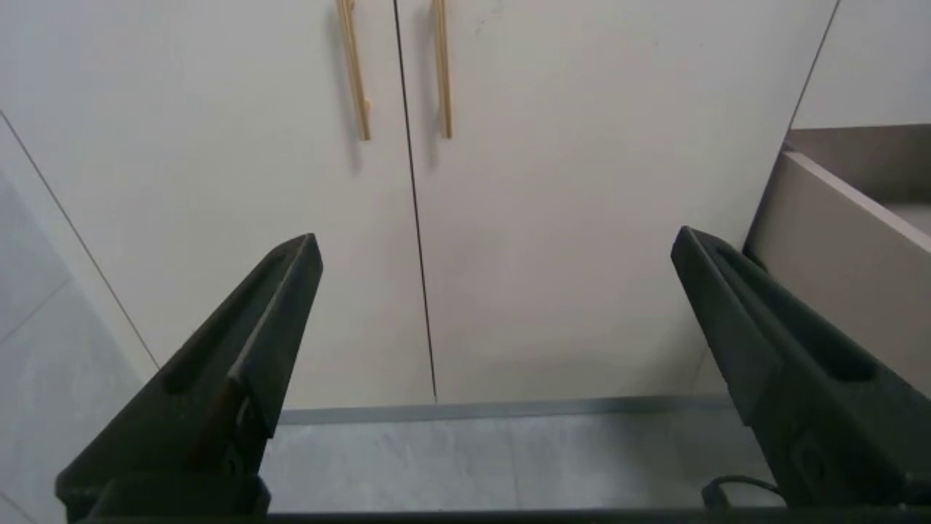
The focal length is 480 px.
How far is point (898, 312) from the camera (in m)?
0.395
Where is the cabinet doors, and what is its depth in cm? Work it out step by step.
Pixel: (582, 189)
Endpoints: (416, 200), (758, 200)
Size in the image = 758 - 416 = 342 px
Actual size: about 40.1 cm
Distance from the camera = focal length * actual size / size in the image = 480 * 40.1 / 342 = 56.3 cm
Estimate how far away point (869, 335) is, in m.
0.428
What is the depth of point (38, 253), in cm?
55.4
